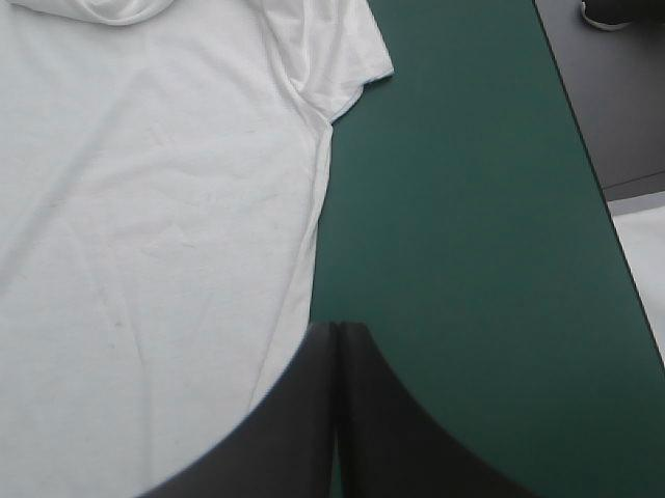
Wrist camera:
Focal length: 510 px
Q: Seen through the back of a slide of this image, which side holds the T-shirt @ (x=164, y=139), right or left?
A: right
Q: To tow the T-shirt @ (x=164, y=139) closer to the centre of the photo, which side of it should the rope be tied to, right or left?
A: right
